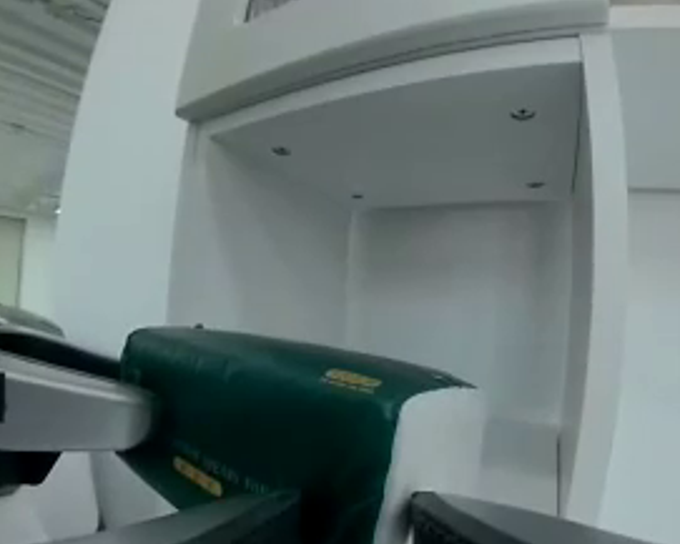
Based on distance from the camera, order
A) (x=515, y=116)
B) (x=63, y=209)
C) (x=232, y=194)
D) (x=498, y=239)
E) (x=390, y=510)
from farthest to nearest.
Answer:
(x=63, y=209)
(x=498, y=239)
(x=232, y=194)
(x=515, y=116)
(x=390, y=510)

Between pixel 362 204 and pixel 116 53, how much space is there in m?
1.13

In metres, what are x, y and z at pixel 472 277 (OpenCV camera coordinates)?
(0.144, 0.004, 0.395)

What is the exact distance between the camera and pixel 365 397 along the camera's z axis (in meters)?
0.10

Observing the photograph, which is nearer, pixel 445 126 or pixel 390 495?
pixel 390 495

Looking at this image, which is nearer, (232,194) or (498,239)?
(232,194)

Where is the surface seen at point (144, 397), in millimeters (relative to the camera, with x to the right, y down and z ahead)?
(-77, 48, 136)

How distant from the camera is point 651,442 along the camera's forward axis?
28.1 centimetres

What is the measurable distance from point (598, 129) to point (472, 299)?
268mm

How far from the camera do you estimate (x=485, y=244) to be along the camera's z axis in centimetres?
39.2

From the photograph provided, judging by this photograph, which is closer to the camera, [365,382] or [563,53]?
[365,382]

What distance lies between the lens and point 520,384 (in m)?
0.35

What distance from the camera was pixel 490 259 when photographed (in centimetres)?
38.8

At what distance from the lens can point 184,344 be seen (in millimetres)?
139

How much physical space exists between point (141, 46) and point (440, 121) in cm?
108.1

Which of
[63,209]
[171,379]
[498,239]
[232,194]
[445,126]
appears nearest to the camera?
[171,379]

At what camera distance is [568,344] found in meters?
0.31

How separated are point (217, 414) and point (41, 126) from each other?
13.520 feet

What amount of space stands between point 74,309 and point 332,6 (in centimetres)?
110.0

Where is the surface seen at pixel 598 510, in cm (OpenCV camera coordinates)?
(11.1, 10.2, 12.4)

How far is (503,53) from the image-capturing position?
0.558 ft

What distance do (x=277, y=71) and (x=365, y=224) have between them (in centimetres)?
26.0

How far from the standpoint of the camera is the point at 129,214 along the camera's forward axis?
822 mm
